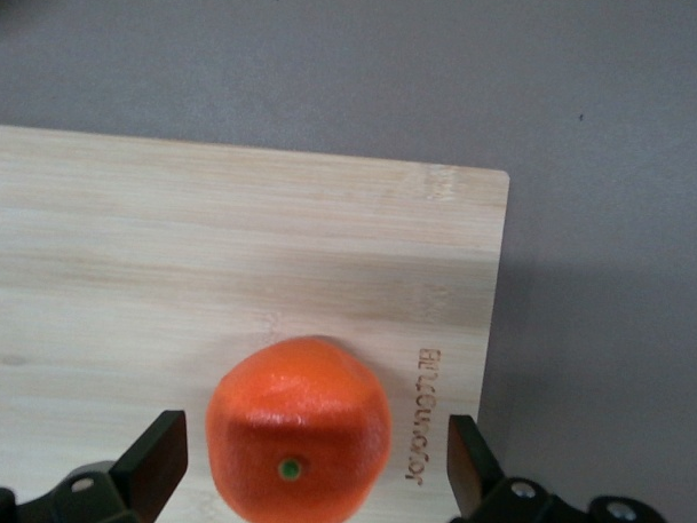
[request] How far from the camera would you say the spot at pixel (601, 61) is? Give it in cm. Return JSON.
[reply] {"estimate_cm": 20.8}
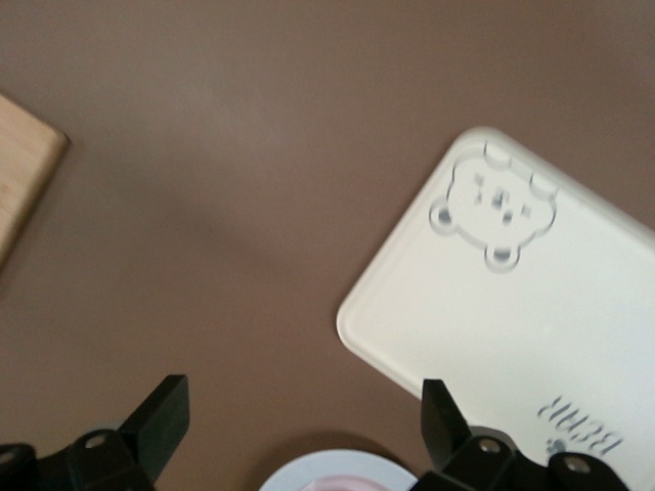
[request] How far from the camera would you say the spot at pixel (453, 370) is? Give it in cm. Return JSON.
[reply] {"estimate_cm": 41.7}
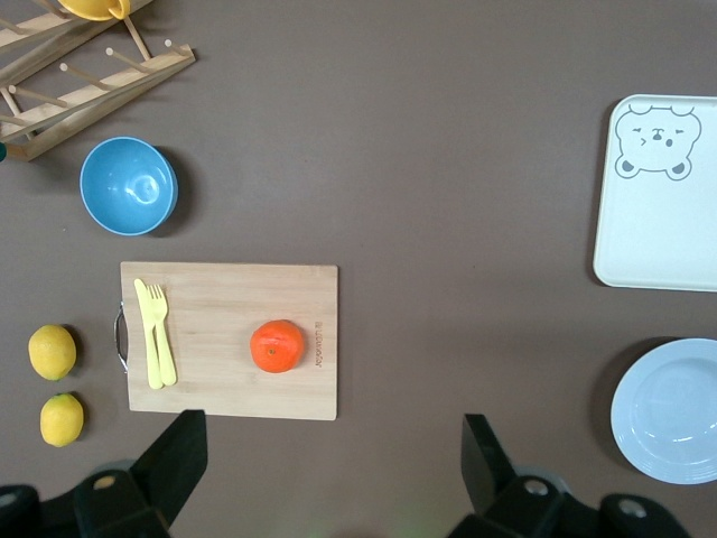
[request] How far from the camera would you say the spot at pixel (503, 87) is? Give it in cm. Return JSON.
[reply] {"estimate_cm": 60.5}
